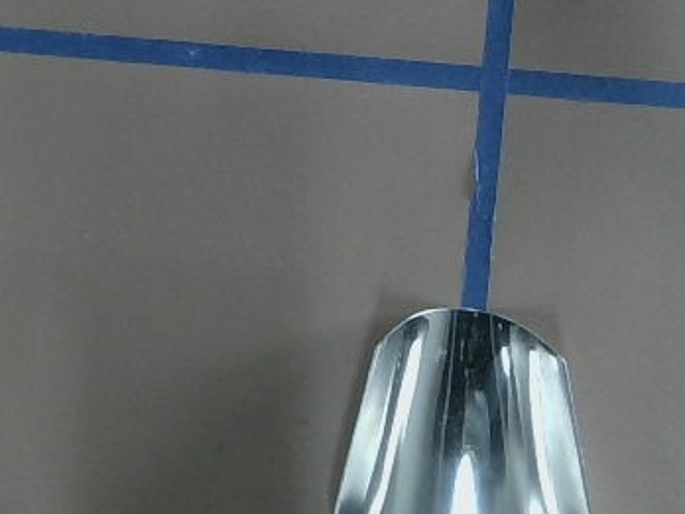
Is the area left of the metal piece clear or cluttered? clear, nothing on it
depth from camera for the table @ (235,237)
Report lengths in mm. 356 mm
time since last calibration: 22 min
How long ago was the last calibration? The last calibration was 22 minutes ago.
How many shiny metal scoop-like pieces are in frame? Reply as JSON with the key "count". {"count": 1}
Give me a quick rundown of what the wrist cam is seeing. The camera is looking down at a dull grey-brown surface marked with blue tape. A shiny, curved metal piece that looks like a scoop comes in from the bottom edge, right of centre.
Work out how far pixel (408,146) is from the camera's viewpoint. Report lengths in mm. 350 mm
